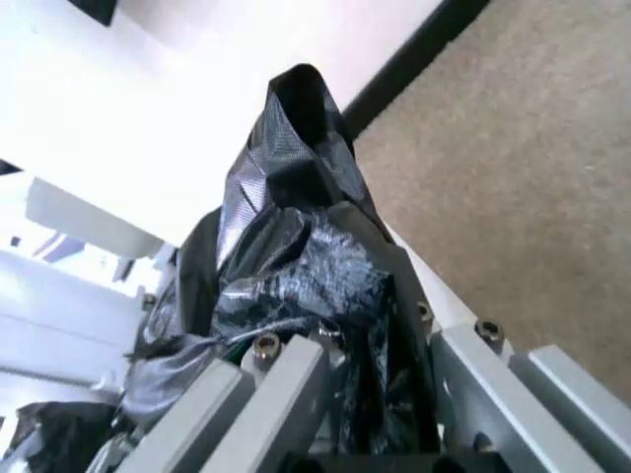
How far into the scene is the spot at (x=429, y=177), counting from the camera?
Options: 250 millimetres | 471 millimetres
471 millimetres
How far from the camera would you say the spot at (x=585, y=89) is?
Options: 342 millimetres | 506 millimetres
342 millimetres
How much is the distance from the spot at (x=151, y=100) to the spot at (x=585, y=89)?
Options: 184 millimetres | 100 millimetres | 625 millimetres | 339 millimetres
625 millimetres
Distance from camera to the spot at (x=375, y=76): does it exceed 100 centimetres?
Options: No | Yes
No
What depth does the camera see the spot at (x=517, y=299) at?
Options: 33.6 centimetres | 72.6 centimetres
33.6 centimetres
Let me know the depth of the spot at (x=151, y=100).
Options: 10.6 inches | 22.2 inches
22.2 inches
